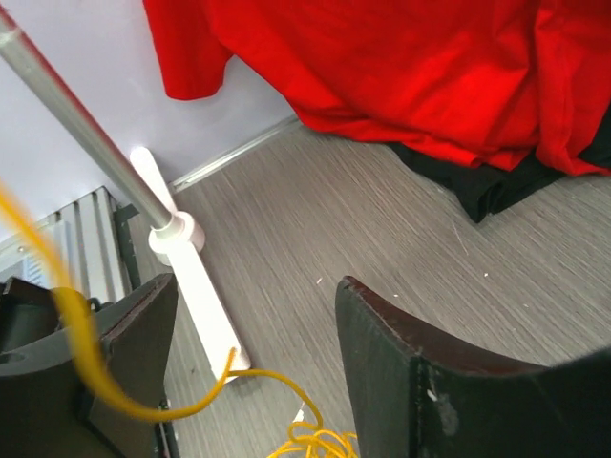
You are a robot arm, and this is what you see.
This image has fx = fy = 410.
In the actual world, pixel [279, 204] is how far from pixel [457, 98]? About 20.1 centimeters
Would you say pixel [111, 317] lies more than 20 centimeters from where the camera is? Answer yes or no. No
Estimate, in the real 3D scene, the distance from pixel [111, 317] to pixel [133, 282]. About 38.4 centimeters
Please tell me the depth of pixel [567, 345] as seen from the camera. About 30.5 centimeters
the depth at pixel [279, 204]? About 45.8 centimeters
How much is the distance from pixel [349, 21] to pixel [567, 345]? About 31.1 centimeters
